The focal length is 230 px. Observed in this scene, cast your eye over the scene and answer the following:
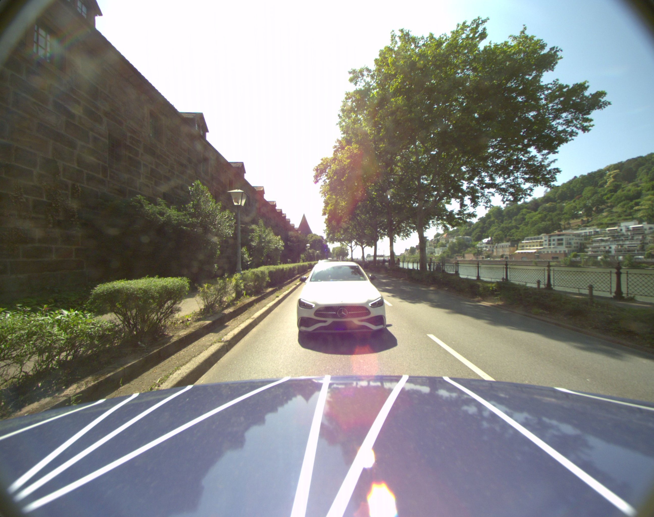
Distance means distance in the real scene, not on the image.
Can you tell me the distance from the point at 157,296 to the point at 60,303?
4.73 meters

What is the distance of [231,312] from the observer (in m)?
5.83

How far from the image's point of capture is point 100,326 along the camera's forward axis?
315 centimetres

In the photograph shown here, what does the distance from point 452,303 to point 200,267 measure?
11.2 m

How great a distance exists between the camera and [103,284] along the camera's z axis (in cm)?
797

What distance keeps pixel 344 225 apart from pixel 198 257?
150 ft

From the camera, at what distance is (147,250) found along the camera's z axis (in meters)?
8.26

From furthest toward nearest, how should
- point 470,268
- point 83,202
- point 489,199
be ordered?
point 489,199
point 470,268
point 83,202

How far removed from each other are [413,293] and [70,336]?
35.9 feet

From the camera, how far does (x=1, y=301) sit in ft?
17.9

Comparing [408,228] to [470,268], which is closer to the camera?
[470,268]

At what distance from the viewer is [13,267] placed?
5686mm

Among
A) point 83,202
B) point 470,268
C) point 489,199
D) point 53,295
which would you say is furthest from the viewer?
point 489,199

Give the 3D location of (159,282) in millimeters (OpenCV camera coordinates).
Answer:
(-6512, 837, 8836)

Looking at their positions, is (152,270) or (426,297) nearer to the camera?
(152,270)

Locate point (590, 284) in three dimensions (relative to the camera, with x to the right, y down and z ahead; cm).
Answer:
(1010, 91, 885)

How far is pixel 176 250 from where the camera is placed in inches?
369

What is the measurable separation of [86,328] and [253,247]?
16.3 metres

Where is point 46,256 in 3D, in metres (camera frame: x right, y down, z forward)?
(-7.75, -0.13, 6.31)

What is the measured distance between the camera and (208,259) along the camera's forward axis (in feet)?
38.1

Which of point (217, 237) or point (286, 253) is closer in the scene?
point (217, 237)

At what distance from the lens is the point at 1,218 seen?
5455mm

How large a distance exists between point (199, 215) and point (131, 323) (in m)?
8.81
